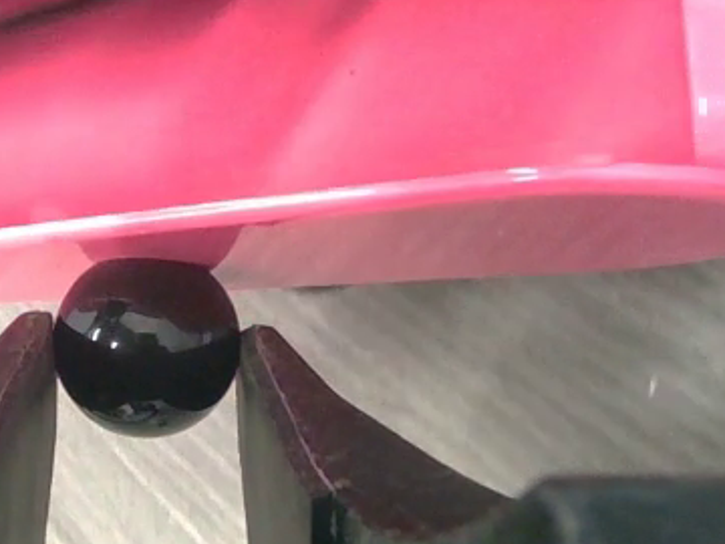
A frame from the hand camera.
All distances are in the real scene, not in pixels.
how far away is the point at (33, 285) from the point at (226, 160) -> Approx. 0.043 metres
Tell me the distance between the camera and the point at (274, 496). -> Approx. 0.100 metres
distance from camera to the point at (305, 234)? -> Approx. 0.123 metres
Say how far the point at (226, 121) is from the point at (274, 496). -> Approx. 0.085 metres
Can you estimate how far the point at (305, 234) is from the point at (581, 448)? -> Approx. 0.105 metres
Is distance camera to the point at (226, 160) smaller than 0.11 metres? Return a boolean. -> False
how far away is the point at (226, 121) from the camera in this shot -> Approx. 0.164 metres
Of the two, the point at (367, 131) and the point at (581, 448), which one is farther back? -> The point at (581, 448)
